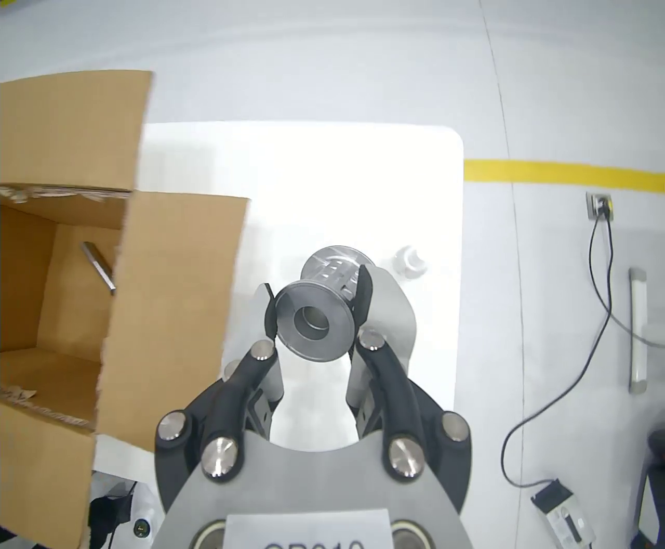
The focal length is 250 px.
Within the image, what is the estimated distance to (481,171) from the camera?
3.088ft

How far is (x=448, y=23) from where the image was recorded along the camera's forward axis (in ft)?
3.725

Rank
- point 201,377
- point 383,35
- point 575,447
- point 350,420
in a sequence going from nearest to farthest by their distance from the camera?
1. point 201,377
2. point 350,420
3. point 575,447
4. point 383,35

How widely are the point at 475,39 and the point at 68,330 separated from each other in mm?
1821

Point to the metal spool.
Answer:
(314, 323)

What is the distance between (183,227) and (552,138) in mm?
1489

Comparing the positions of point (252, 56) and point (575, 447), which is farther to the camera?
point (252, 56)

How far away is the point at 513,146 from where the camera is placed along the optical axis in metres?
1.031

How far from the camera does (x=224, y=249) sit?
8.88 inches

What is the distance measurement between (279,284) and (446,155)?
331mm

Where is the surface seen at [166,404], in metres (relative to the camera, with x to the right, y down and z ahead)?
(-0.141, 0.116, 0.217)

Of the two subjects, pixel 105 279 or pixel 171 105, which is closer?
pixel 105 279

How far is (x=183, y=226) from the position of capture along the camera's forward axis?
23.4cm

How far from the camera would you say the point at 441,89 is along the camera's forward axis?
109.5 cm

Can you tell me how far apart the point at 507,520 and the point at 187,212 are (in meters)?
1.309

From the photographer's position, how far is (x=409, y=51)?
1.126 metres

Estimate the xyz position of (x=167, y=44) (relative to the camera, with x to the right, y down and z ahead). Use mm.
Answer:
(-826, -1172, 1196)

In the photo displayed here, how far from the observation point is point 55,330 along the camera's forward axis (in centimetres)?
38.9
